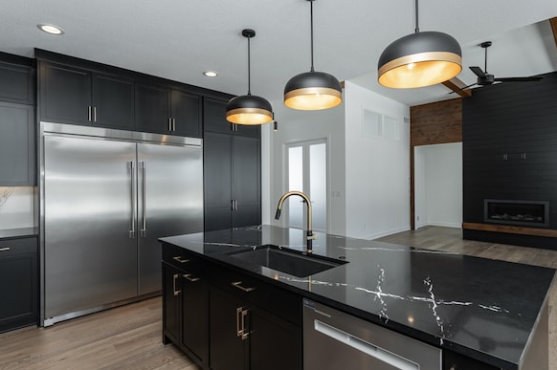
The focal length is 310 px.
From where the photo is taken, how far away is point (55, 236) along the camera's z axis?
3151 millimetres

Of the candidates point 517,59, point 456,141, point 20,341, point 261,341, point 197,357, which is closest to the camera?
point 261,341

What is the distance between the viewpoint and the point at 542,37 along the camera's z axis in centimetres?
395

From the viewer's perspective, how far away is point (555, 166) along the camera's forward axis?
539 cm

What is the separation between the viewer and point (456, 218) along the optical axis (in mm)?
8180

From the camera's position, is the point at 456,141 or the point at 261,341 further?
the point at 456,141

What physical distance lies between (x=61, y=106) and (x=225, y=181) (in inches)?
83.0

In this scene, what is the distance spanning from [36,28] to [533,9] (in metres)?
4.08

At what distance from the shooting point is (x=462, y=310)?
1062 millimetres

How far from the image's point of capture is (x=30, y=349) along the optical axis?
265cm

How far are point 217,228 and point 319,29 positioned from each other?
9.71 feet

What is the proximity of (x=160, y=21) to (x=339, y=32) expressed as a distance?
1554 millimetres

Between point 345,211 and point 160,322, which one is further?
point 345,211

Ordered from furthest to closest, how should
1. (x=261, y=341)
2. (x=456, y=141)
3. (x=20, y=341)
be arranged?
(x=456, y=141), (x=20, y=341), (x=261, y=341)

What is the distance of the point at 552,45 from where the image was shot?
4187 mm

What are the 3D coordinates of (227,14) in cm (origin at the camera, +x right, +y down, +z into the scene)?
(-41, -139, 248)

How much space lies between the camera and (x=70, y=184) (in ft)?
10.6

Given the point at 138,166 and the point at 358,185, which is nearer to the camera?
the point at 138,166

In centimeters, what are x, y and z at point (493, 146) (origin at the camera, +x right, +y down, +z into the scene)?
(442, -79, 612)

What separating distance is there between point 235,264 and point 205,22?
207 centimetres

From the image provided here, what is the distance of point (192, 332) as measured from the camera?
2203 mm

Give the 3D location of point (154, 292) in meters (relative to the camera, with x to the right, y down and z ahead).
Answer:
(-1.52, 1.31, 3.82)

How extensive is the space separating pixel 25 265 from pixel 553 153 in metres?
7.94
